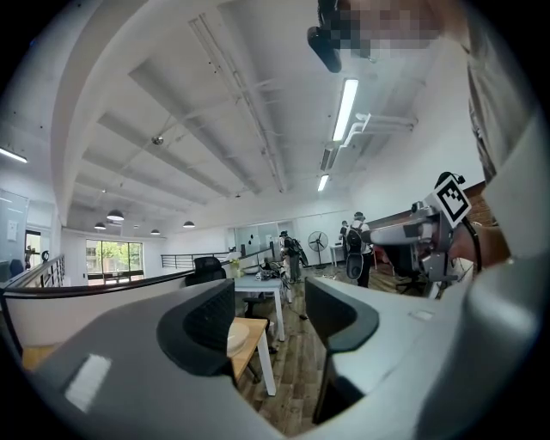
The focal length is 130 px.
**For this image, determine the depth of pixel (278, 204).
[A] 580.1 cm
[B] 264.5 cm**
A

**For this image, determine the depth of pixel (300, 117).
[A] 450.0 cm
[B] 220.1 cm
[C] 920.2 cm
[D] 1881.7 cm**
B

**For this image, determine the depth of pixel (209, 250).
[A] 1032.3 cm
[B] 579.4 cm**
B

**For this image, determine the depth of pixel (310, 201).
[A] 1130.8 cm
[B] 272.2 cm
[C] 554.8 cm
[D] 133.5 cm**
C

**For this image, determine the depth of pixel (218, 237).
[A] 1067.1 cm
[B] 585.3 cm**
B

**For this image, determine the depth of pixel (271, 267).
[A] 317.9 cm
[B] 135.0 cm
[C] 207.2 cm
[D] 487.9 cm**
C

